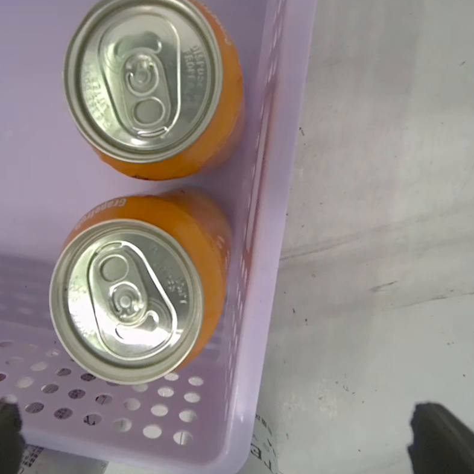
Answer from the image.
### More than 4cm wide: is that true of the orange can located at (x=140, y=271)? Yes or no?
yes

### camera to the orange can located at (x=140, y=271) distance pls
No need to be exact.
about 14cm

